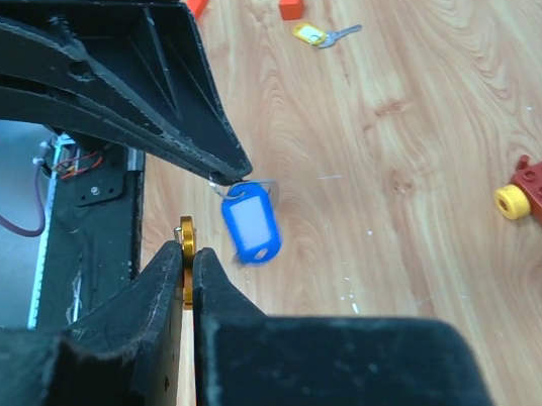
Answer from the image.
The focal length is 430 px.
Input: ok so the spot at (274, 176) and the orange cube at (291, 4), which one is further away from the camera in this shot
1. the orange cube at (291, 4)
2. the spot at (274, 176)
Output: 1
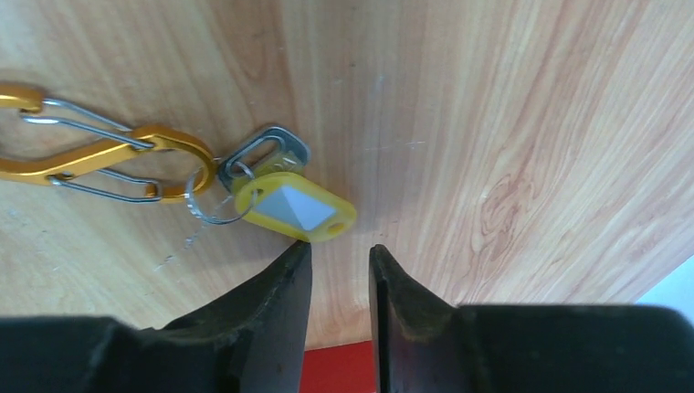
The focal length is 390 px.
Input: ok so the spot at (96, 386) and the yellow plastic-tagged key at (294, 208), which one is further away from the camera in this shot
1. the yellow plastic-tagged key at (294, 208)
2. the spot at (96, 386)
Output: 1
